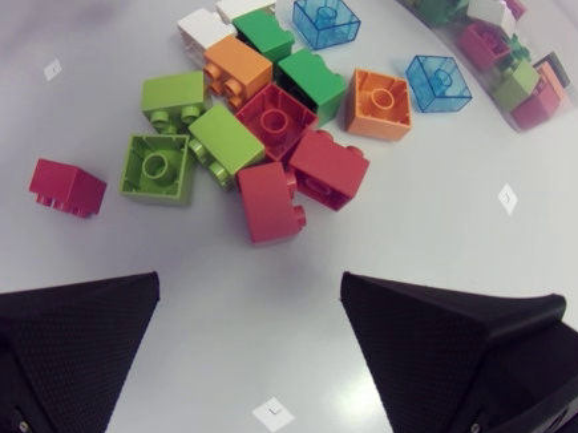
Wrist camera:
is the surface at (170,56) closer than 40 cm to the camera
Yes
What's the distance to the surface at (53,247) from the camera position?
Approx. 14.0 cm
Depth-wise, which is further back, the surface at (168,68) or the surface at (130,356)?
The surface at (168,68)
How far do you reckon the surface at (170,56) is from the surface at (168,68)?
Approx. 1.1 cm
